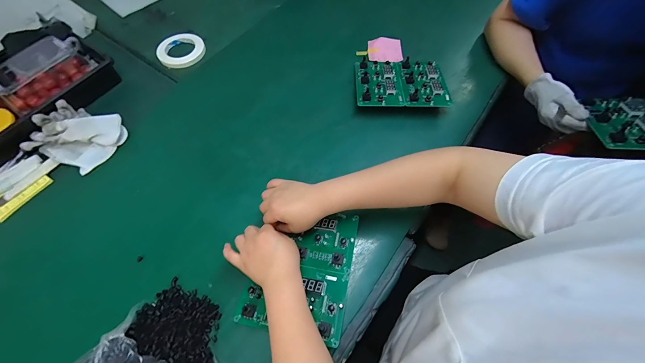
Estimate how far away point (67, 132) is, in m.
0.558
